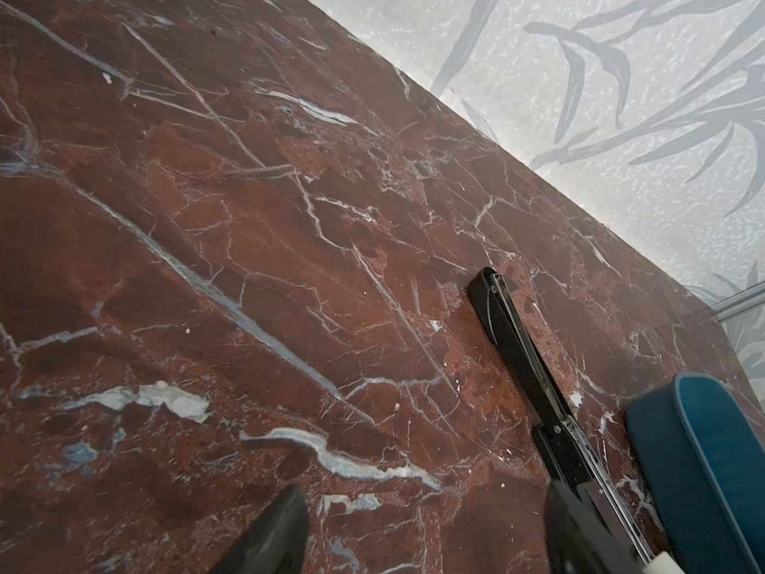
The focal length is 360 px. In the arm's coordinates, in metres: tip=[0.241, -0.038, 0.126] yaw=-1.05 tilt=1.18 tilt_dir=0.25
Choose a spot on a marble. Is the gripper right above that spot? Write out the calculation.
Marble: at (216, 216)
Going straight down, the gripper lands at: (289, 541)
Gap right in the image: about -0.084 m
Gap up in the image: about 0.168 m
Image right, in the arm's axes = (cos(yaw), sin(yaw)) = (cos(-1.05), sin(-1.05)) = (0.498, -0.867)
Image up, in the arm's axes = (-sin(yaw), cos(yaw)) = (0.867, 0.498)
Move = gap right * image right + gap up * image up = -0.084 * (0.498, -0.867) + 0.168 * (0.867, 0.498) = (0.104, 0.156) m
Target = tip + move = (0.241, -0.038) + (0.104, 0.156) = (0.345, 0.118) m
Distance to move = sqrt(0.104^2 + 0.156^2) = 0.187 m
Lined up (within 0.02 m)? 0.187 >= 0.02, so no
